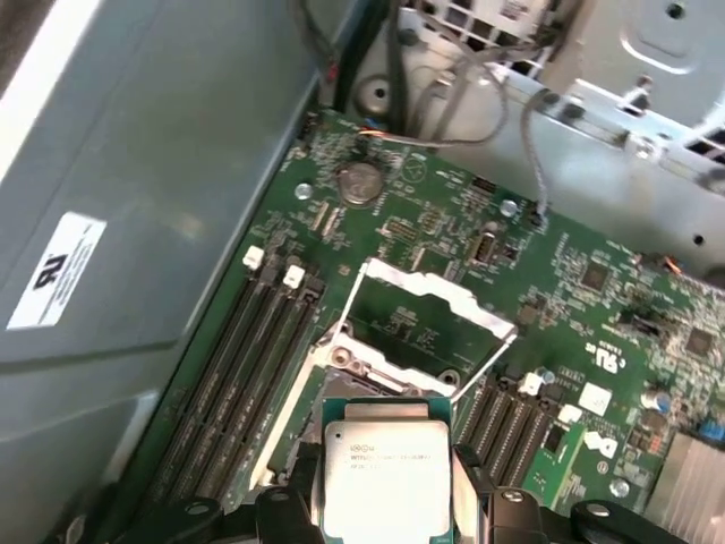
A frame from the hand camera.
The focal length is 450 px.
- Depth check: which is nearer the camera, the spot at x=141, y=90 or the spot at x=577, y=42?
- The spot at x=141, y=90
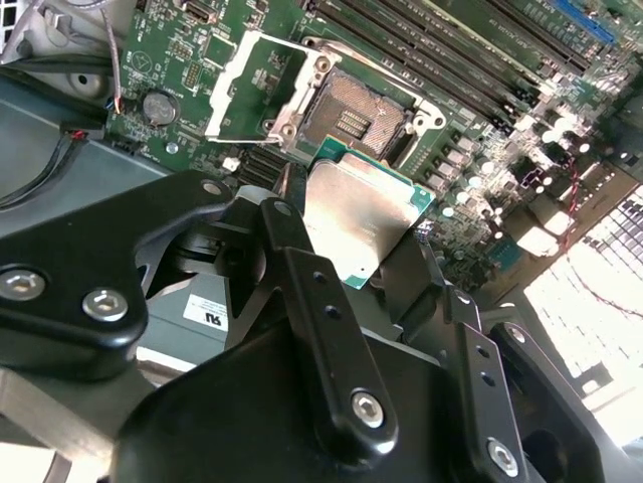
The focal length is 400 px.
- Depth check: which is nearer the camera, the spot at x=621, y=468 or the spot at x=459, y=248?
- The spot at x=621, y=468
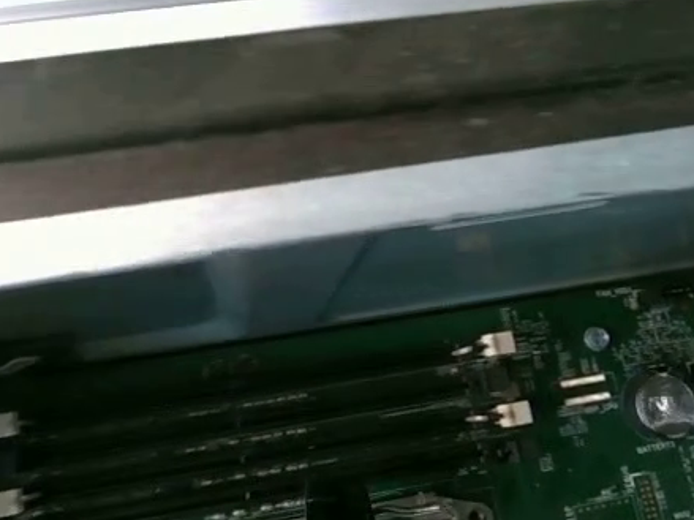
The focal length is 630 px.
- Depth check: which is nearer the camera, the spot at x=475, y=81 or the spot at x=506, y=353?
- The spot at x=475, y=81
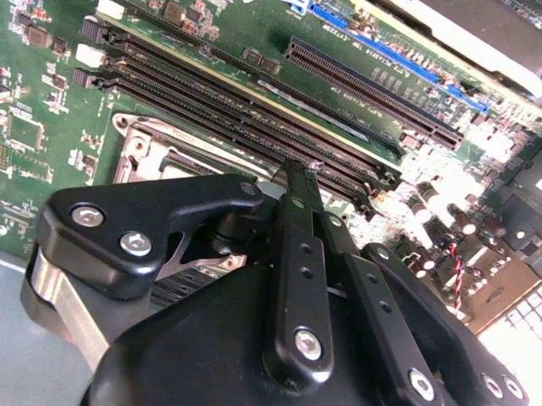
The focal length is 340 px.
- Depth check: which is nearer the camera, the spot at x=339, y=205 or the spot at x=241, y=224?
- The spot at x=241, y=224
